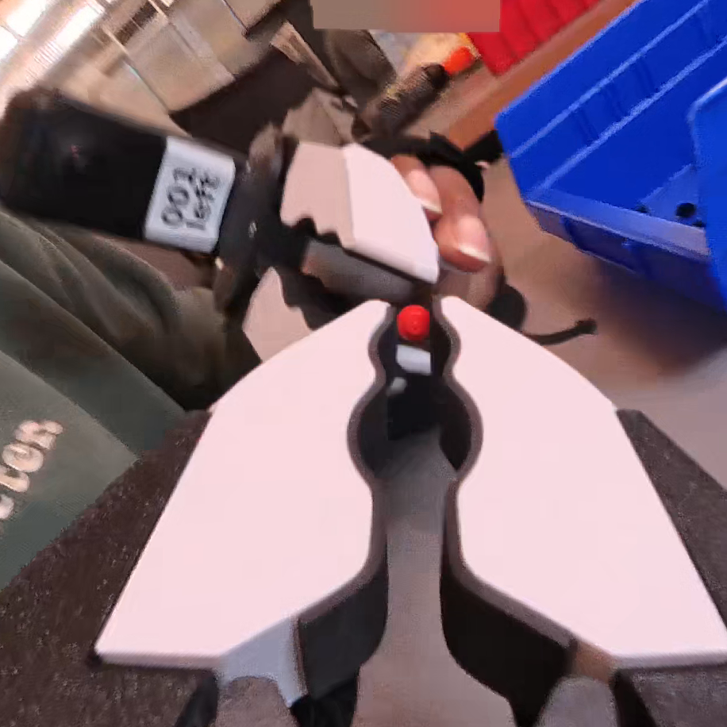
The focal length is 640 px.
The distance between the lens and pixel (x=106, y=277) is 0.383 m.
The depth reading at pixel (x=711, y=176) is 0.194 m.
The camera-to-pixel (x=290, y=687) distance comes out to 0.071 m.
